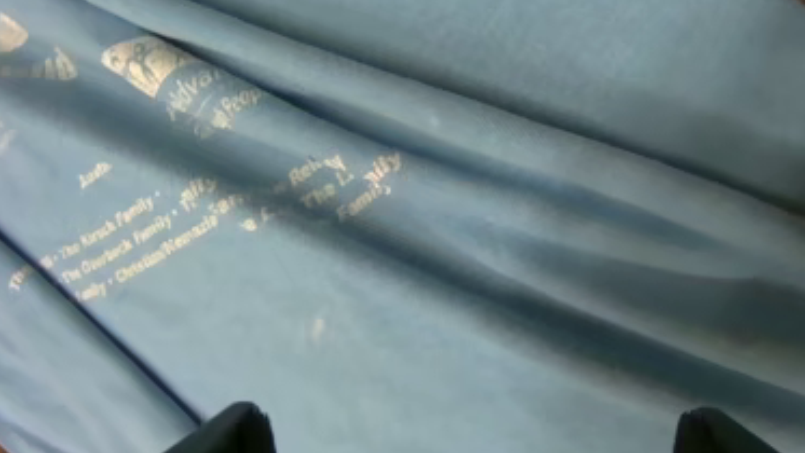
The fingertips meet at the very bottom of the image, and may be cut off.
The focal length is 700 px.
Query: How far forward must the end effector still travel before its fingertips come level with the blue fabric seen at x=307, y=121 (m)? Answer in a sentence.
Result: Along the gripper's pointing direction, the blue fabric seen at x=307, y=121 lies ahead of the fingertips by 0.114 metres.
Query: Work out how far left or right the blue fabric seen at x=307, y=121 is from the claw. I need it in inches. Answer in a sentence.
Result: In the left-right direction, the blue fabric seen at x=307, y=121 is displaced from the claw by 1.8 inches to the left.
